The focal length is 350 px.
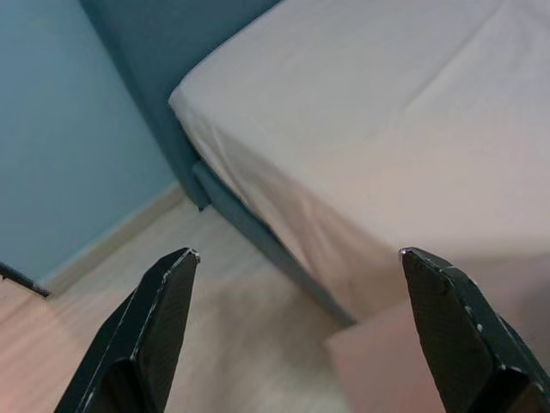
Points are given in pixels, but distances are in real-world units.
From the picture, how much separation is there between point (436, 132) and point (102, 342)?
493 millimetres

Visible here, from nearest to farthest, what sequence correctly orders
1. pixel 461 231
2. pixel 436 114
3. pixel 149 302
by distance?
pixel 149 302 < pixel 461 231 < pixel 436 114

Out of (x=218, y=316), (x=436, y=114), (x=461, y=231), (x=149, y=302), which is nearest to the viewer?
(x=149, y=302)

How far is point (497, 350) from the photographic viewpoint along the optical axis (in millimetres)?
67

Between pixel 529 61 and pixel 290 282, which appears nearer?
pixel 529 61

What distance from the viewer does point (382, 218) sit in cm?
43.2

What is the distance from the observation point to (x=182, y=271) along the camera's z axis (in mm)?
96

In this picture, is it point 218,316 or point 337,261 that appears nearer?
point 337,261

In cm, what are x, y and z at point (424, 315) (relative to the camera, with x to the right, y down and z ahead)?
(4.0, 3.0, 9.6)

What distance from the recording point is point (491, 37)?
55.9cm

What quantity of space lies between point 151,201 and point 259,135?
0.606 m

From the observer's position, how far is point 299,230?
554mm

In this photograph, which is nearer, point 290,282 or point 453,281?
point 453,281

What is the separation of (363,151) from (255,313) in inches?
21.14

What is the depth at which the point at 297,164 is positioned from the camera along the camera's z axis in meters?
0.502

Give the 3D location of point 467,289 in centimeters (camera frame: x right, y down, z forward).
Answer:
(4.5, 2.0, 8.2)

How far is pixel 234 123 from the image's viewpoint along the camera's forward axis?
1.923ft

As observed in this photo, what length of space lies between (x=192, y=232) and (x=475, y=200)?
806 millimetres

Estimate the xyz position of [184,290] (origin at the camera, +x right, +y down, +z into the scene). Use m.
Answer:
(-0.026, 0.024, 0.098)

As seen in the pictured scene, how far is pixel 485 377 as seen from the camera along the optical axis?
68 mm

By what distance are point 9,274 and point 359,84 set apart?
0.992 metres

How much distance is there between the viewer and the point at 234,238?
0.994 metres

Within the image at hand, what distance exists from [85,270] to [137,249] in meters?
0.163
